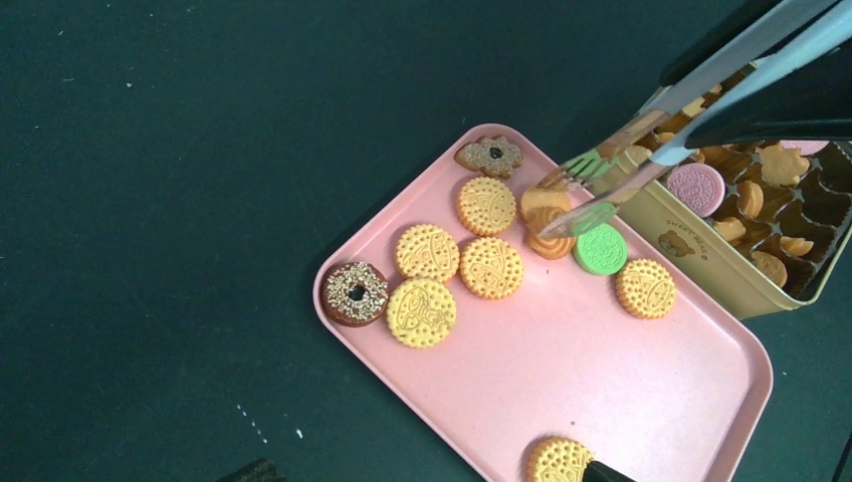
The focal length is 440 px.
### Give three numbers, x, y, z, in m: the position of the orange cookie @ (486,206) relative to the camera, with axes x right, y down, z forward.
(0.044, -0.029, 0.335)

